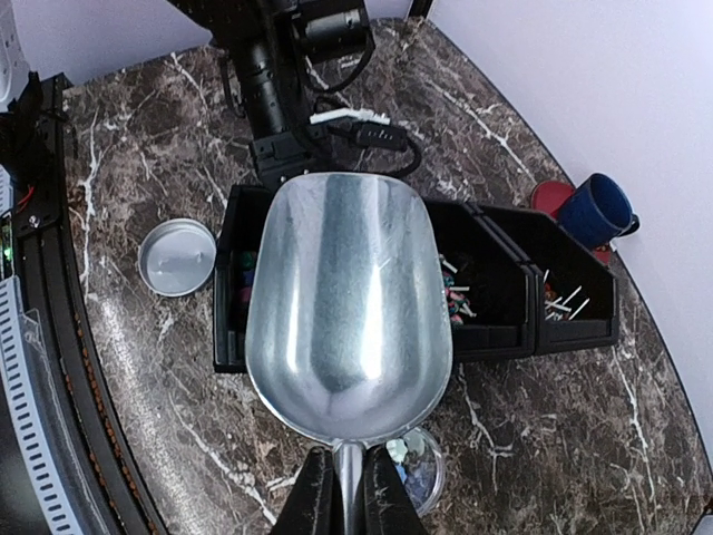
> Please tell me the depth of point (291, 77) as seen from the camera. A rough figure will do.
About 292 millimeters from the camera.
> How far is it from point (37, 299) over to the empty metal scoop @ (345, 301)? A rough figure will do.
About 401 millimeters apart.
> need distance point (655, 272) to point (403, 409)
A rough figure will do.
It comes to 611 millimeters.
> Would point (179, 357) be farther from the viewpoint than the empty metal scoop @ (345, 301)? Write 1 for yes and 0 for no.
1
> How much farther than point (403, 409) is point (37, 299) from the camera? A rough figure will do.
Estimated 232 millimeters.
